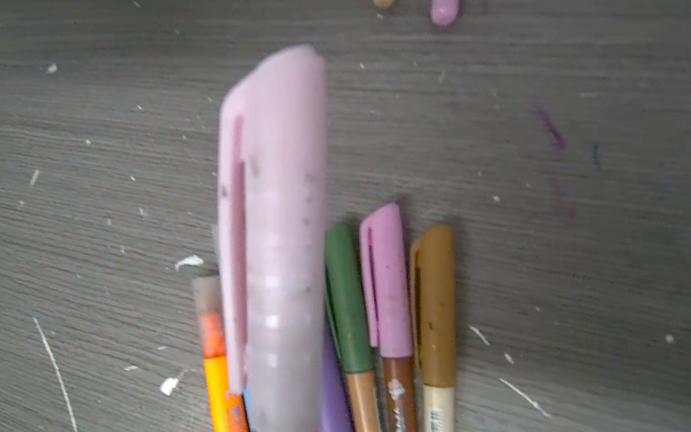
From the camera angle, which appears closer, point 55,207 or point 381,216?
point 381,216

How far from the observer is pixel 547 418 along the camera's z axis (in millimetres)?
179

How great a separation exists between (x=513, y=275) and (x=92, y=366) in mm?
214

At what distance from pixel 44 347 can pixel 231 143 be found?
0.783ft

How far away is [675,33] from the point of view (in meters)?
0.186

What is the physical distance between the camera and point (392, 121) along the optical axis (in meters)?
0.205

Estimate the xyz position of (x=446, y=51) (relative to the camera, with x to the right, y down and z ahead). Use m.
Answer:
(0.038, -0.059, 0.203)

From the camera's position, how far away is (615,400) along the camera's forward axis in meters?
0.175

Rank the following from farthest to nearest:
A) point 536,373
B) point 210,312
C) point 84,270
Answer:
point 84,270 → point 210,312 → point 536,373

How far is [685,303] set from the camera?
0.573ft

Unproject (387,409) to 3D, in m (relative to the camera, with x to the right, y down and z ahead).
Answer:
(0.017, 0.079, 0.192)

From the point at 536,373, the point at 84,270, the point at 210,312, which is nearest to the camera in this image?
the point at 536,373

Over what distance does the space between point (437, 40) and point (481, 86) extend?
2.5 cm

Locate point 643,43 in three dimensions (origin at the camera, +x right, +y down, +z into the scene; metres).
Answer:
(0.102, -0.054, 0.188)

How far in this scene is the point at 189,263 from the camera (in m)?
0.222

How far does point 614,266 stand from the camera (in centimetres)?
18.1

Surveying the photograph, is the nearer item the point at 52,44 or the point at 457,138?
the point at 457,138

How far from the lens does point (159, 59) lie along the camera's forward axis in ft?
0.775

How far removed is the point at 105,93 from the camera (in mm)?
243

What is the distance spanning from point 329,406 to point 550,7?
6.58 inches

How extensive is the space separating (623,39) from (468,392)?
133 mm

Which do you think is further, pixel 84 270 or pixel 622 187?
pixel 84 270

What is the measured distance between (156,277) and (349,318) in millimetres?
105
